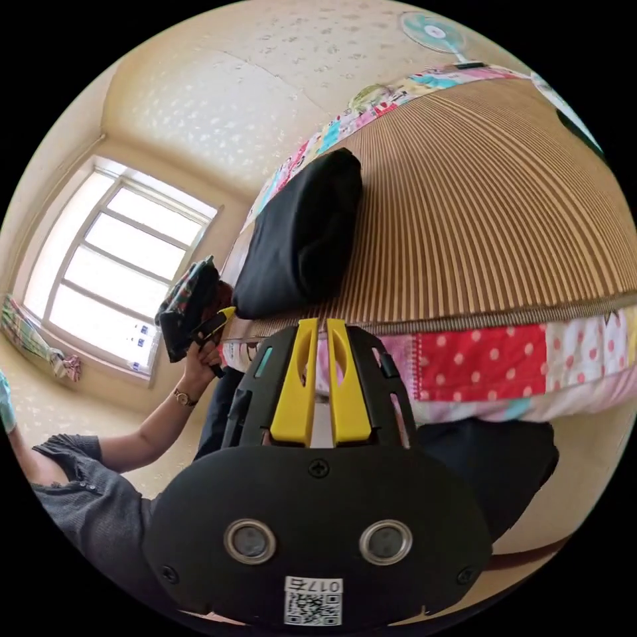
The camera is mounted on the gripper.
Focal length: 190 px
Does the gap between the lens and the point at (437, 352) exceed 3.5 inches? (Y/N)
Y.
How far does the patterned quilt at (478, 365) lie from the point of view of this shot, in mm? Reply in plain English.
The z-distance from the camera to the patterned quilt at (478, 365) is 115 millimeters.
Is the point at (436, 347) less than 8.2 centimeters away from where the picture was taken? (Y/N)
N.
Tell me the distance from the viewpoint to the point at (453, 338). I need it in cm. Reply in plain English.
The point at (453, 338) has a depth from the camera of 13.3 centimeters.
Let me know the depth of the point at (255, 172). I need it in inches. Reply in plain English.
From the lens, the point at (255, 172) is about 58.0 inches away.
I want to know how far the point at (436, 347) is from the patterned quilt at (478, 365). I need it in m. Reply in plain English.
Taking depth into account, the point at (436, 347) and the patterned quilt at (478, 365) are 0.040 meters apart.
